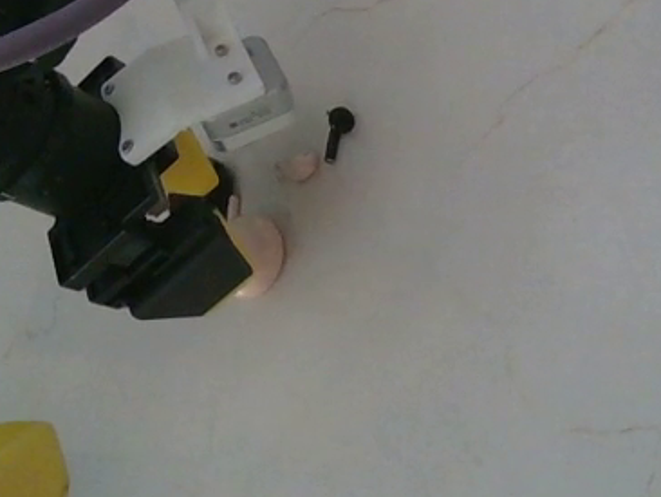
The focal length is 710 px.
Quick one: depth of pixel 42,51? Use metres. Approximately 0.200m.
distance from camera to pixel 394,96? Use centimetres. Approximately 39.2cm.
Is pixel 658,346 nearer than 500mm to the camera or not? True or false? True.
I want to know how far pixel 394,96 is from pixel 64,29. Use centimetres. Approximately 22.3cm.
